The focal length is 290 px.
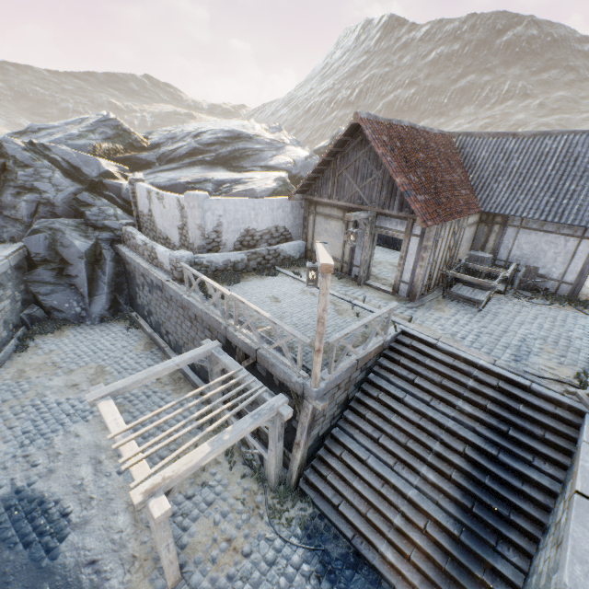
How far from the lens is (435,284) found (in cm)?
1192

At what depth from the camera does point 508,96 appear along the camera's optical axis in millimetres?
72500

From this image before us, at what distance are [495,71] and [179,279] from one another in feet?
344

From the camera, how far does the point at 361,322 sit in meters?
7.08

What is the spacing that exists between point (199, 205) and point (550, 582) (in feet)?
40.7

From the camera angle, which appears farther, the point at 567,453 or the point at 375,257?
the point at 375,257

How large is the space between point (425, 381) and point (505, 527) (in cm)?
324

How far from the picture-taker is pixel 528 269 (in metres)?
12.1

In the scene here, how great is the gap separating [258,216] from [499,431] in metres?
10.7

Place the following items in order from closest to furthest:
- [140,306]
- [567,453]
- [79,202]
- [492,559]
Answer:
[492,559], [567,453], [140,306], [79,202]

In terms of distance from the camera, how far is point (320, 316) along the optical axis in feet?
19.1

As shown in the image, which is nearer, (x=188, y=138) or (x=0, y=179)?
(x=0, y=179)

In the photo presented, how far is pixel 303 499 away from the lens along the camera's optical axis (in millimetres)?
7633

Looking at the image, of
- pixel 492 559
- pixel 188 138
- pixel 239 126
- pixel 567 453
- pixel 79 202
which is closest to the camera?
pixel 492 559

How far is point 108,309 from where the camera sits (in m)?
14.7

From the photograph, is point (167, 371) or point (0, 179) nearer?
point (167, 371)

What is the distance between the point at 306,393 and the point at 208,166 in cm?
2132

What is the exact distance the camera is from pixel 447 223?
1031 centimetres

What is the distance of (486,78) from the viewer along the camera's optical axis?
77125mm

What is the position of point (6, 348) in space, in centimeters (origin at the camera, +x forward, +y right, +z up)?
(1199, -1171, -219)

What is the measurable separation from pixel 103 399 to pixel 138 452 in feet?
6.06

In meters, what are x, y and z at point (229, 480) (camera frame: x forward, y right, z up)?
(7.96, -1.75, -5.04)

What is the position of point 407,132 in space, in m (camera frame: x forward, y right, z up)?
(11.23, 4.30, 6.19)
